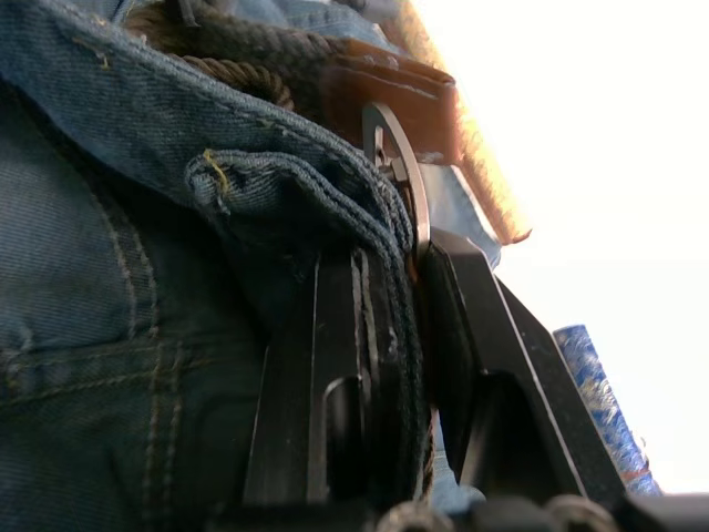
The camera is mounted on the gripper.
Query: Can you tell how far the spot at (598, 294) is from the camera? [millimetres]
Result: about 580mm
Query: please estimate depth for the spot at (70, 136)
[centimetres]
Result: about 9.1cm
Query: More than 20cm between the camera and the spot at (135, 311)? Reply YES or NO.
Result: NO
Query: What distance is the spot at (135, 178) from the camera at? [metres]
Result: about 0.093m
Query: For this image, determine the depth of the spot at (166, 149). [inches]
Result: about 3.3in
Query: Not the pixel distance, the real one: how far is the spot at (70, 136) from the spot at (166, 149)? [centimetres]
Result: about 2.6cm
